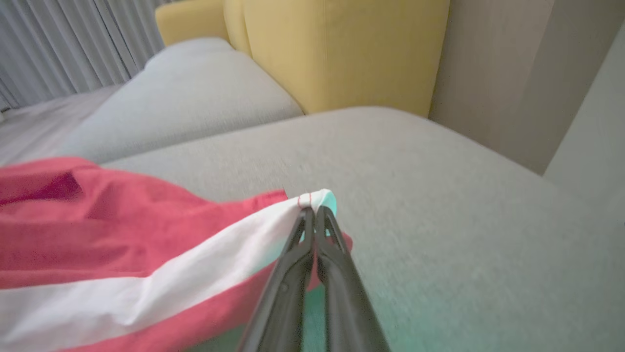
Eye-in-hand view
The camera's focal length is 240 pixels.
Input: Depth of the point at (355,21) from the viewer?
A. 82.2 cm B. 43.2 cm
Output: B
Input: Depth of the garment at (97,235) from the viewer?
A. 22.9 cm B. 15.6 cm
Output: B
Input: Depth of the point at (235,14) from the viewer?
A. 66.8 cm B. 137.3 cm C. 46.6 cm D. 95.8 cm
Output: B
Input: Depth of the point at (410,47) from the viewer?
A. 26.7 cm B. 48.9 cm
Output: B
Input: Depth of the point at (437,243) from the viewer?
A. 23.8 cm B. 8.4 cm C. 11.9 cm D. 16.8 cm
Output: D
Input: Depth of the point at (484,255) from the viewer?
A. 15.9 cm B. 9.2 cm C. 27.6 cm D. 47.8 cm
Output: A
